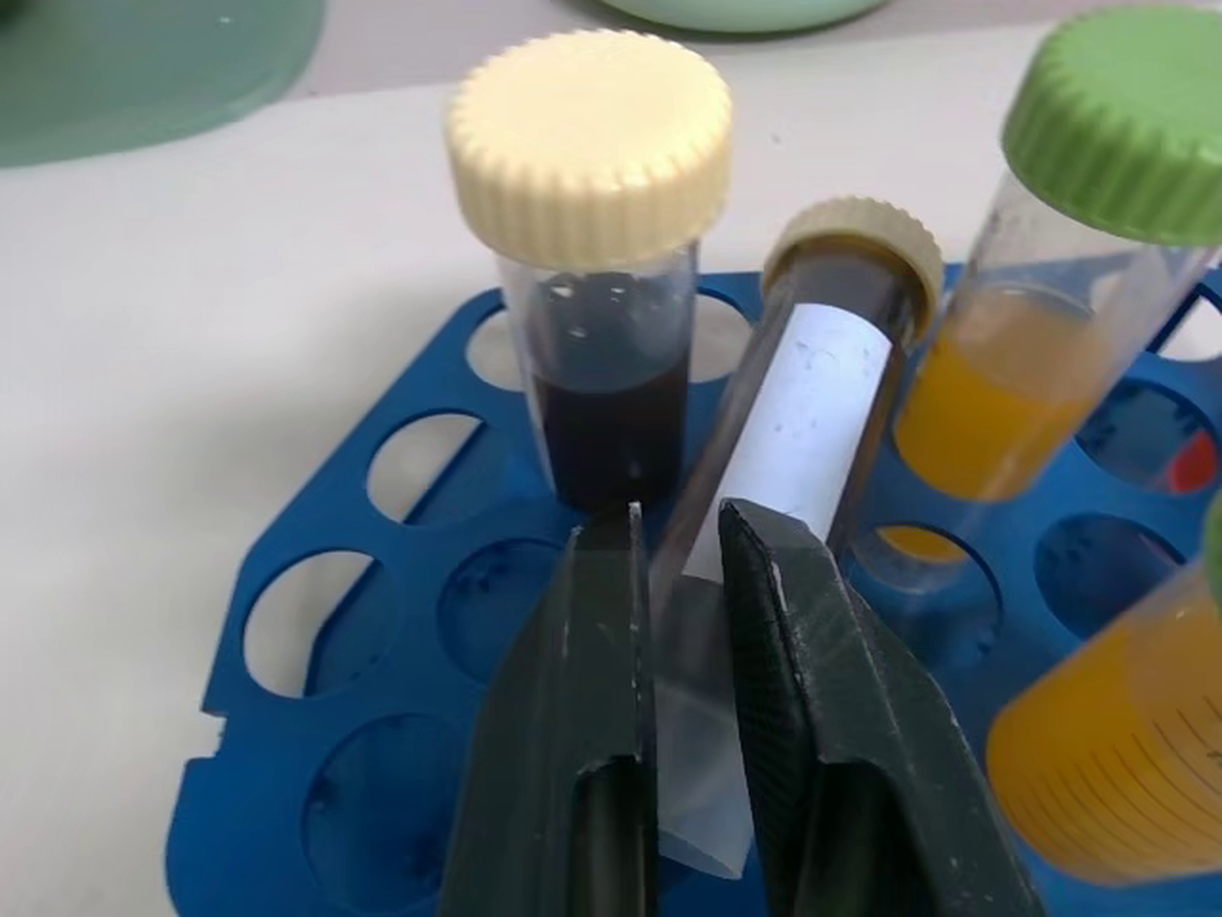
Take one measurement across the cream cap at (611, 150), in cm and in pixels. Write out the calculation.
Real size ≈ 3.4 cm
Opposite edges: (449, 150), (730, 150)
Size in pixels = 730 − 449 = 281 px
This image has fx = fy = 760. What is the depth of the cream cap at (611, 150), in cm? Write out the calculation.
Distance from the camera = focal length × real size / size in pixels = 760 × 3.4 / 281 = 9.2 cm
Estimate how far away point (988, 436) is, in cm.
13.1
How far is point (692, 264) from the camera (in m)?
0.10
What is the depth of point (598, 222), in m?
0.09
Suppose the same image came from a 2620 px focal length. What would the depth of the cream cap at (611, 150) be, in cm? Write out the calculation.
Distance from the camera = focal length × real size / size in pixels = 2620 × 3.4 / 281 = 31.7 cm
